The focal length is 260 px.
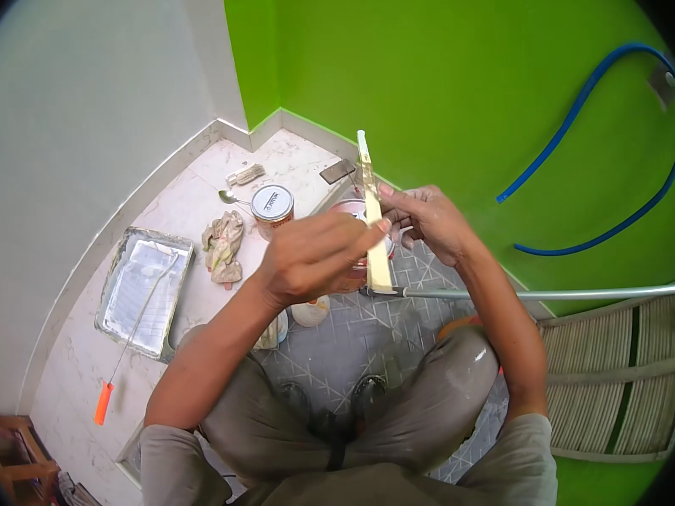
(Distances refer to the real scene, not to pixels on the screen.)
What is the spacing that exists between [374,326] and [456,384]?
1.451 ft

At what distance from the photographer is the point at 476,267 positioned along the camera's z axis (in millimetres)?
284

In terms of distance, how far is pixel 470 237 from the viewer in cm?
27.5

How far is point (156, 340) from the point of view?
1.762 ft

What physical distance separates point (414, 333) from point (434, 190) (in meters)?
0.575

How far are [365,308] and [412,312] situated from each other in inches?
6.01

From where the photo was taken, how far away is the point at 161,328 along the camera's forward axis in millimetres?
556

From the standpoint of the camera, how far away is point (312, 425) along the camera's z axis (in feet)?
1.758

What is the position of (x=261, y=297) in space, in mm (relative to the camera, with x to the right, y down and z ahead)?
(-81, 47, 267)

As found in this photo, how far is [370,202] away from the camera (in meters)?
0.289

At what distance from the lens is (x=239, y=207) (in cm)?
75.9

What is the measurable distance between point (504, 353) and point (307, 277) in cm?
30.6

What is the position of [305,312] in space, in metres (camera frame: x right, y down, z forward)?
(-0.072, 0.137, 0.581)

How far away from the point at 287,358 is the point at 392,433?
391 mm

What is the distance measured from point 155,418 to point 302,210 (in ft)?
2.197

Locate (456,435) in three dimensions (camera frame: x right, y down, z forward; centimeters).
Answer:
(20.7, 30.8, 32.5)

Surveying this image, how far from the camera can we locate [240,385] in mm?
312

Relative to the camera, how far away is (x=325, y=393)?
657mm
